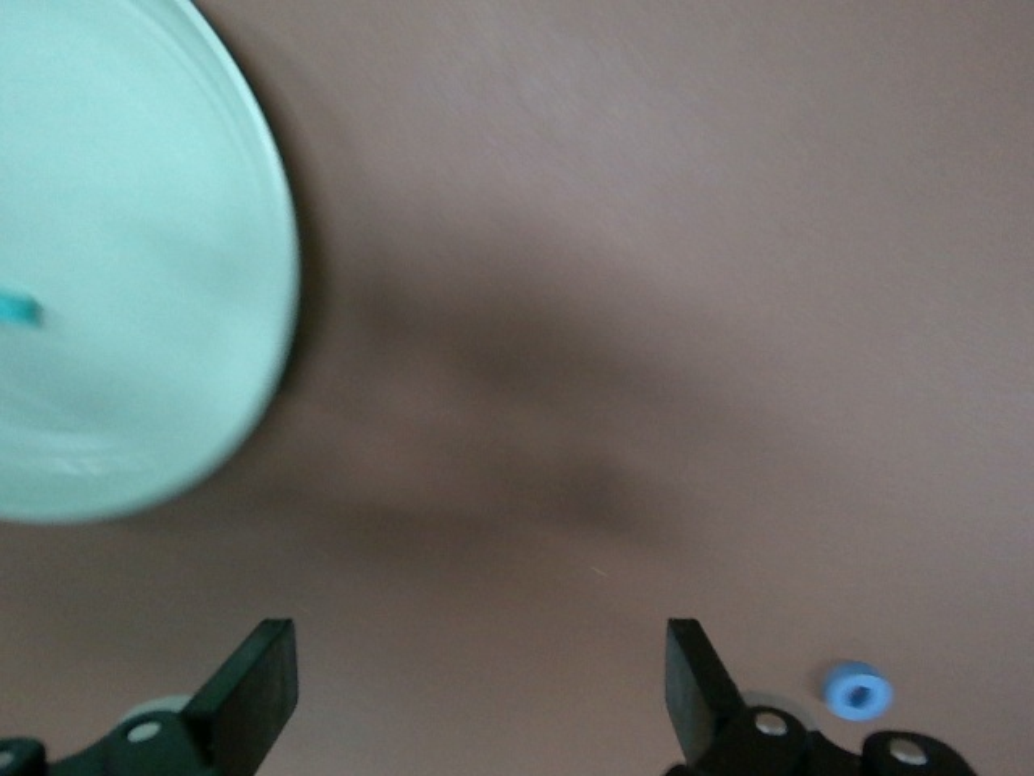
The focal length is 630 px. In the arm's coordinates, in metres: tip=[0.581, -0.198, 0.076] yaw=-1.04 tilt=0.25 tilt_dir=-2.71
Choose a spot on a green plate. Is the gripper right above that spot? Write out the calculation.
Green plate: at (130, 261)
Where the gripper would land: (499, 484)
Offset right in the image ≈ -0.125 m
Offset up in the image ≈ 0.089 m
Image right, in the arm's axes = (cos(yaw), sin(yaw)) = (cos(-1.04), sin(-1.04)) = (0.506, -0.862)
Image up, in the arm's axes = (-sin(yaw), cos(yaw)) = (0.862, 0.506)
Move = offset right × image right + offset up × image up = -0.125 × (0.506, -0.862) + 0.089 × (0.862, 0.506) = (0.013, 0.153) m
Target = tip + move = (0.581, -0.198) + (0.013, 0.153) = (0.594, -0.045) m
Distance to move = √(0.013² + 0.153²) = 0.154 m
Lined up (within 0.02 m)? 0.154 ≥ 0.02, so no
